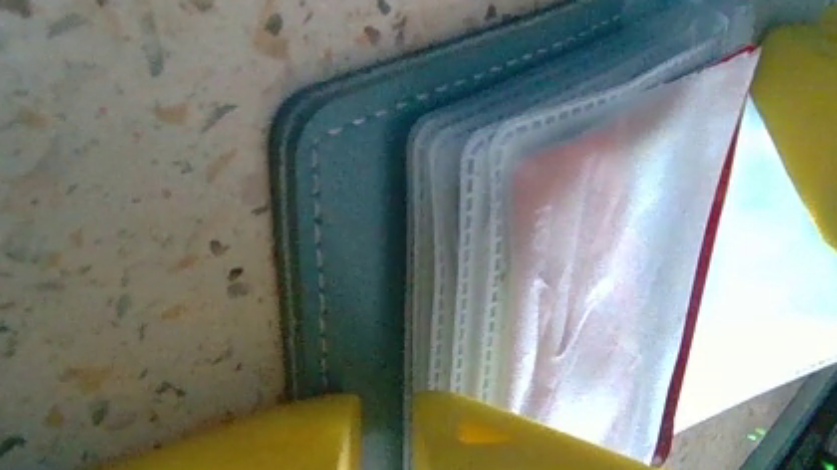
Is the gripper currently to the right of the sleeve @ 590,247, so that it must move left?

no

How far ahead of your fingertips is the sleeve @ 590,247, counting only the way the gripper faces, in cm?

Around 1.5 centimeters to go.

